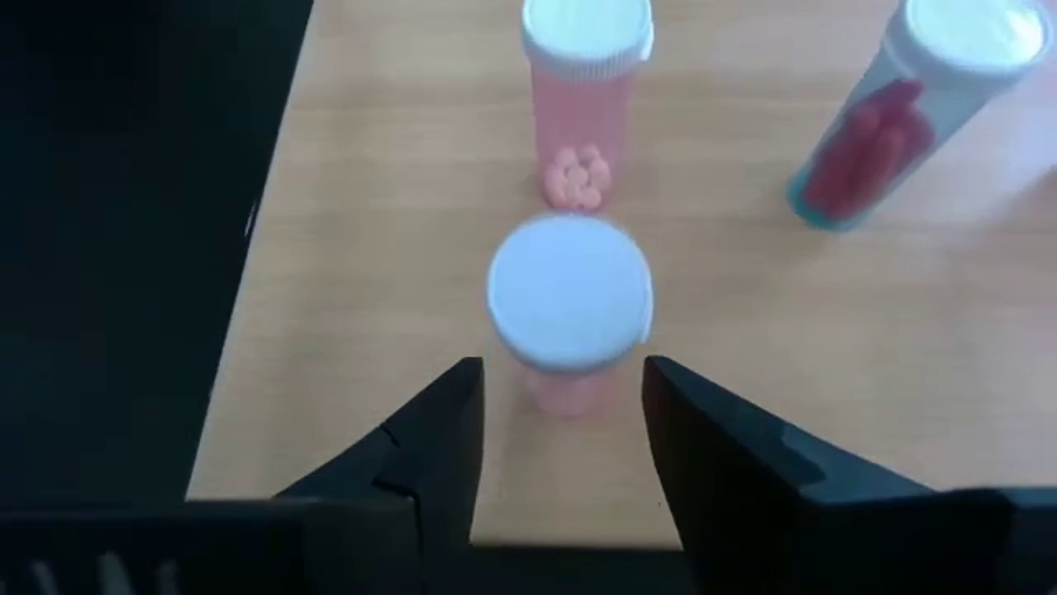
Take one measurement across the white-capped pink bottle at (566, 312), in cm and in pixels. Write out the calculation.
Actual span ≈ 2.5 cm
Opposite edges: (504, 343), (648, 273)
Span in the image = √((648 - 504)² + (343 - 273)²) = 160 px
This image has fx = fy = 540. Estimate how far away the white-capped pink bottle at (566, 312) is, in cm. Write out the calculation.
Depth = focal length · actual span / span in the image = 540 · 2.5 / 160 = 8.4 cm
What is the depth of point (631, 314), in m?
0.083
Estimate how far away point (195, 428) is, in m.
0.144
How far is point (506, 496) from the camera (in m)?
0.130
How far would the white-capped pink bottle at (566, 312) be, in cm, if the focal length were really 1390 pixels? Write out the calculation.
Depth = focal length · actual span / span in the image = 1390 · 2.5 / 160 = 21.7 cm
